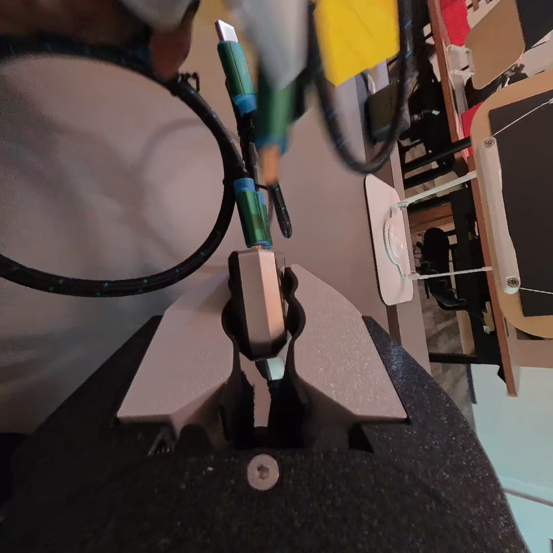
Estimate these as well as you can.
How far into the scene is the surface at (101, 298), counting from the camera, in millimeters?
Approximately 154 mm.
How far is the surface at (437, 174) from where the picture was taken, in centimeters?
About 184.7 cm.
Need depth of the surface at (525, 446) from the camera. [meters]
I'd estimate 3.535 m.
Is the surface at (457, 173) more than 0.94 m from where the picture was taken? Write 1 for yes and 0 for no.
1
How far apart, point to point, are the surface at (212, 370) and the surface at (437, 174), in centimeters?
About 218.0 cm apart.
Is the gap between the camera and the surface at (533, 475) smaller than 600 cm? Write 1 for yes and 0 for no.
1
